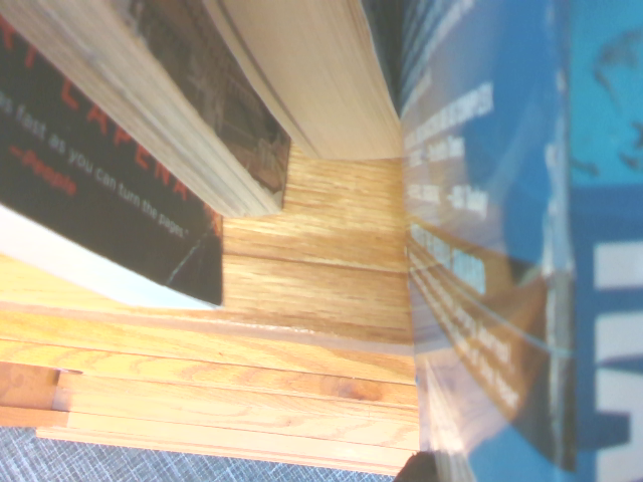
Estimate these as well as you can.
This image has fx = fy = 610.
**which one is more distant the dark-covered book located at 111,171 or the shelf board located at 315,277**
The shelf board

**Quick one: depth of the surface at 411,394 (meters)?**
About 0.486 m

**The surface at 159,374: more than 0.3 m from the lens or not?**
Yes

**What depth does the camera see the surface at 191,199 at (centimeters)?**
About 14.4 cm

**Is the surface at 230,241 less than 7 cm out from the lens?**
No

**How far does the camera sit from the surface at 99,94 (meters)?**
About 0.101 m

